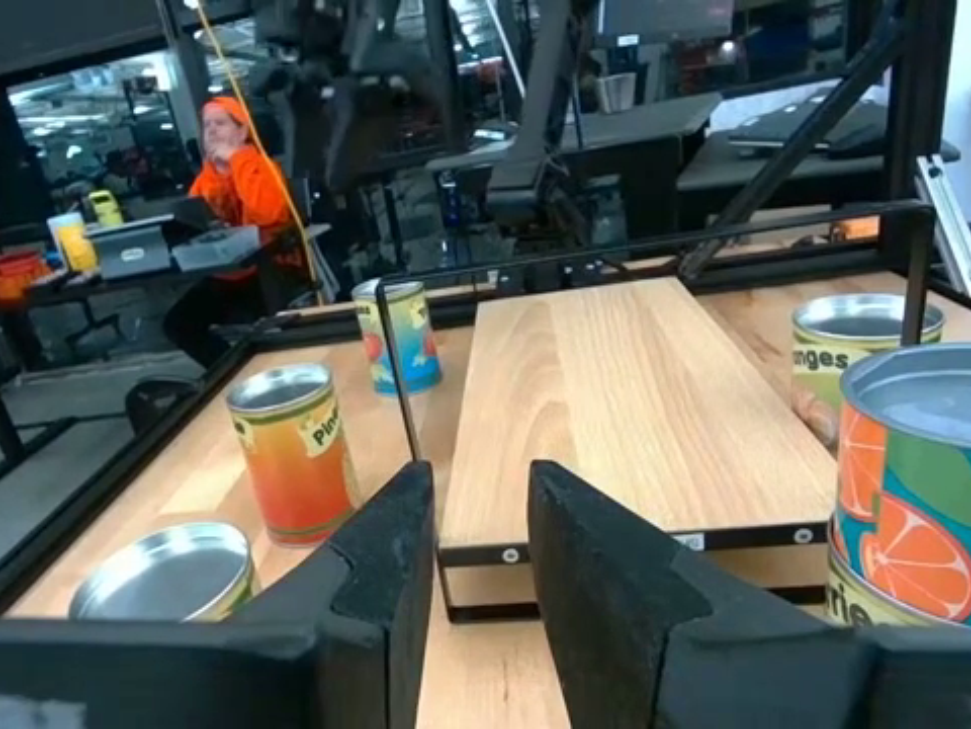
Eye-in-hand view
Q: which direction should the robot hand go, and how much, to face the grey lid at pixel <170, 578> straight on
[a] left: 108 millimetres; up: 110 millimetres [b] right: 108 millimetres; up: 110 millimetres [c] right: 108 millimetres; down: 110 millimetres [d] left: 108 millimetres; down: 110 millimetres
A: d
Q: Would the hand remain short of the can at pixel <282, 403> following a 100 millimetres forward move along its axis?
[a] No [b] Yes
A: b
Q: After a 80 millimetres push forward along its pointing axis, is the end effector still shy of the grey lid at pixel <170, 578>?
[a] Yes [b] No
A: a
Q: Quick one: lateral offset from the jaws to the can at pixel <282, 403>?
[a] left: 93 millimetres [b] right: 93 millimetres
A: a
